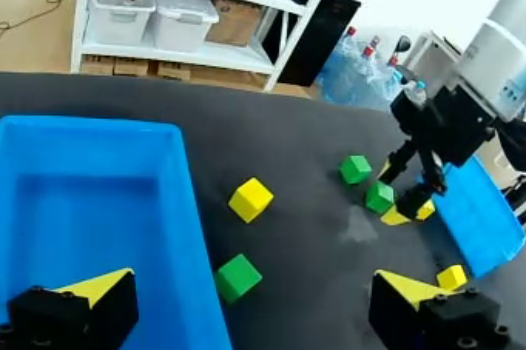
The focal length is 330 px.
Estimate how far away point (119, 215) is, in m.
0.285
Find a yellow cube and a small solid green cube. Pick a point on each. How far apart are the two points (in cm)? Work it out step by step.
Yellow cube: pixel (253, 196), depth ≈ 33.0 cm
Small solid green cube: pixel (380, 199), depth ≈ 42.4 cm
Offset across the image ≈ 17.7 cm
Depth offset = 42.4 - 33.0 = 9.4 cm
Straight-line distance = √(offset across the image² + depth offset²) = √(17.7² + 9.4²) = 20.0 cm
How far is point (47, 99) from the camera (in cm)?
33.7
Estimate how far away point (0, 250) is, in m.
0.195
